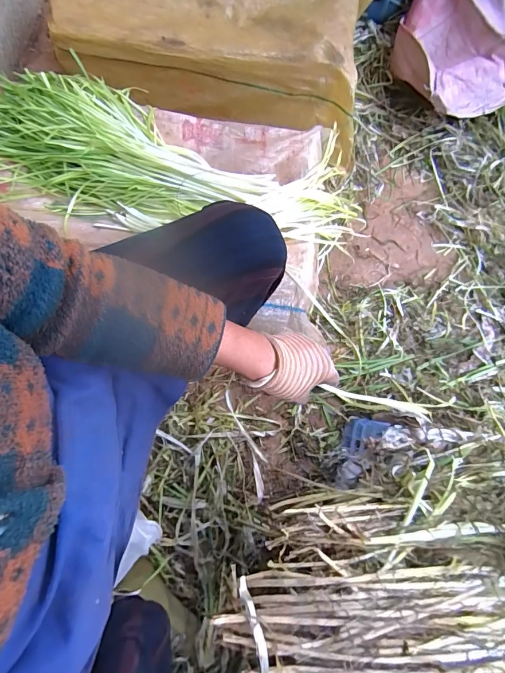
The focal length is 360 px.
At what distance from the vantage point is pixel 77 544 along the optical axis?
1.169ft

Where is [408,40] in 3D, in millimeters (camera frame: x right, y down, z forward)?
(418, -797, 880)

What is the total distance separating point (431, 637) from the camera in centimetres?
47.4

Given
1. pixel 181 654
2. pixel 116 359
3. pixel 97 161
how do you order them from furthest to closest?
pixel 181 654
pixel 97 161
pixel 116 359

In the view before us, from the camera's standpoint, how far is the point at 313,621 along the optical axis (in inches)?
18.72

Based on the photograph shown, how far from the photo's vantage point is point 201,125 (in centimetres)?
65.4

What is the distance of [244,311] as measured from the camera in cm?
43.9

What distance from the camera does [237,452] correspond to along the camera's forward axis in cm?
76.2

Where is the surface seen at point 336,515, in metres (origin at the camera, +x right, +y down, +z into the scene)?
(0.104, 0.222, 0.526)

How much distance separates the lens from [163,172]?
58.9 cm

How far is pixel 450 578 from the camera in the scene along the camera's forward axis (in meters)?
0.51

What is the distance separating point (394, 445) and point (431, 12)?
1.16 metres

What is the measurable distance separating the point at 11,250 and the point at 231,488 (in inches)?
24.89

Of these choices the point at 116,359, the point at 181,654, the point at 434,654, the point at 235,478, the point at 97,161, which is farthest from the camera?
the point at 235,478

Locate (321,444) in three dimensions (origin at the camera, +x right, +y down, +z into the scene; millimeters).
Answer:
(134, 206, 796)

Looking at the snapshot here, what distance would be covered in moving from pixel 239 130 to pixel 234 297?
452 mm

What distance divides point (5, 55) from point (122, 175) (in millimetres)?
588

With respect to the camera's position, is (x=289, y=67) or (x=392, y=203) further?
(x=392, y=203)

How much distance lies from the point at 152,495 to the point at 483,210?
1016 mm

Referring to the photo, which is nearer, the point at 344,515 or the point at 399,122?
the point at 344,515

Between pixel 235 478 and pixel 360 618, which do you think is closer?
pixel 360 618

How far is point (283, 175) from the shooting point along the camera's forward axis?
0.68 meters

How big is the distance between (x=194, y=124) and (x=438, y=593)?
0.80 metres
